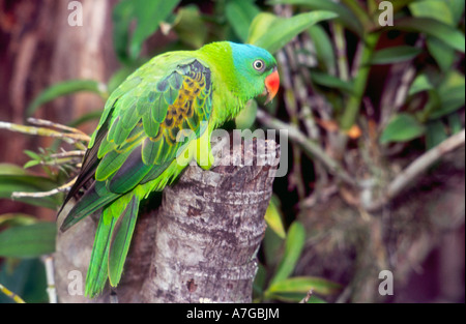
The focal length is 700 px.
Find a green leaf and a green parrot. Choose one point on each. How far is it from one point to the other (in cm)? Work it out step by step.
Green leaf: pixel (282, 28), depth ≈ 76.1 cm
Green parrot: pixel (158, 139), depth ≈ 67.7 cm
Difference across the image ≈ 17.6 cm
Depth difference = 76.1 - 67.7 = 8.4 cm
Total distance = √(difference across the image² + depth difference²) = √(17.6² + 8.4²) = 19.5 cm
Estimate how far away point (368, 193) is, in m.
0.937
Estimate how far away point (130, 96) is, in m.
0.683
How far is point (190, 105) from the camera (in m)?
0.688
